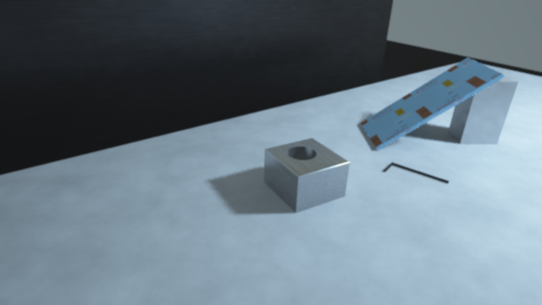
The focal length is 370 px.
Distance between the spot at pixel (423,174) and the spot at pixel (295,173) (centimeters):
18.8
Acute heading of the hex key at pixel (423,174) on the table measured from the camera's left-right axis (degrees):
38
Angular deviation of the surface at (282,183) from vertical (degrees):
0
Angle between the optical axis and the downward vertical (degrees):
63
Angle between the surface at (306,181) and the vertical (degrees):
0
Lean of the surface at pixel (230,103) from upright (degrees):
0
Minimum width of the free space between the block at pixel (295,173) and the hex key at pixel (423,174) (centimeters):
8.0
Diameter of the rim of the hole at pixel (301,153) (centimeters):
3.3
